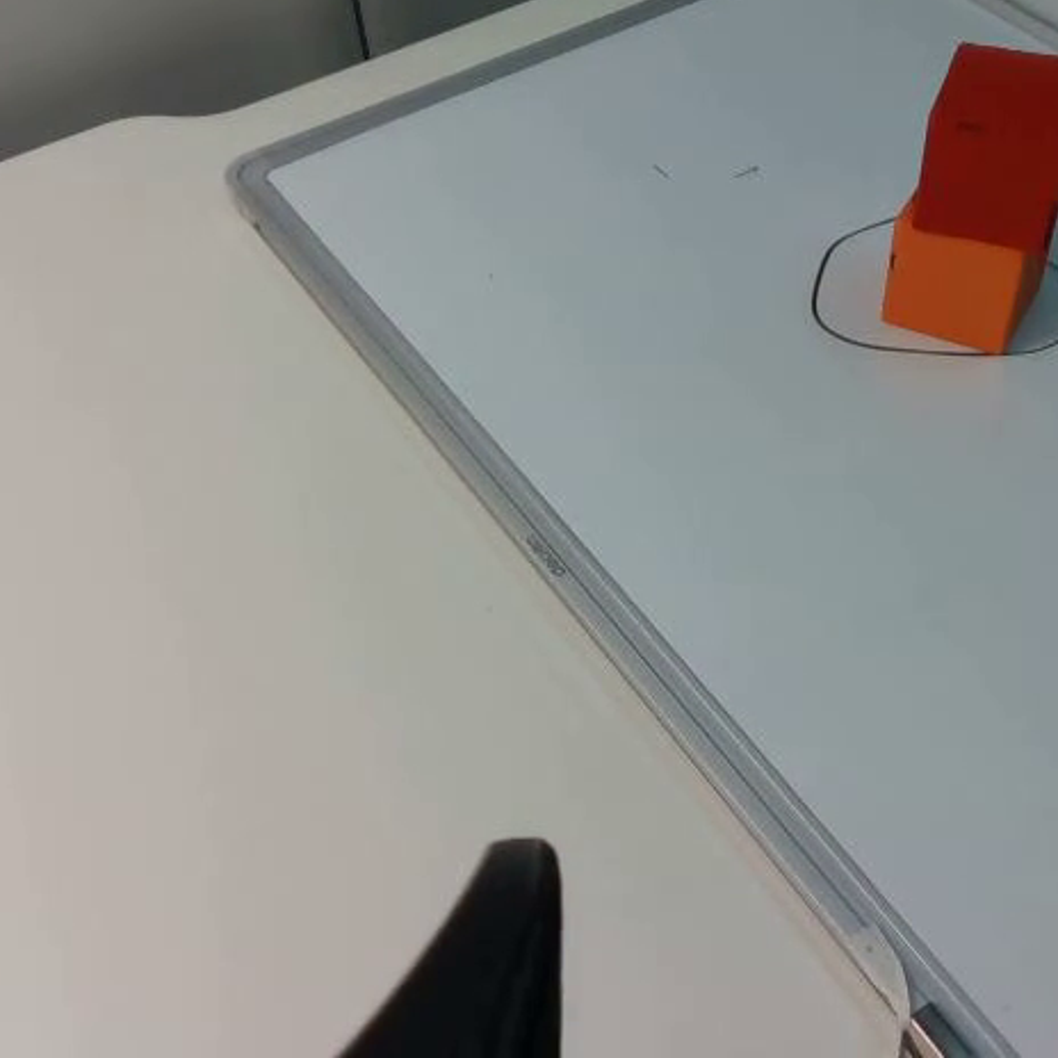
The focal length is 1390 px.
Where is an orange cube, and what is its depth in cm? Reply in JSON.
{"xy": [961, 288], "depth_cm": 53.4}
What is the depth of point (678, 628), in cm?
47.6
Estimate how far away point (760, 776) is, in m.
0.438
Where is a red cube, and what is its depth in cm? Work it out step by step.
Pixel: (1006, 121)
Endpoints: (982, 238), (1020, 50)
Apparent size = √((1020 − 982)² + (238 − 50)²) = 192 px
Real size ≈ 6.6 cm
Distance = focal length × real size ÷ apparent size = 1390 × 6.6 ÷ 192 = 47.8 cm
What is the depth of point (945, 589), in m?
0.480
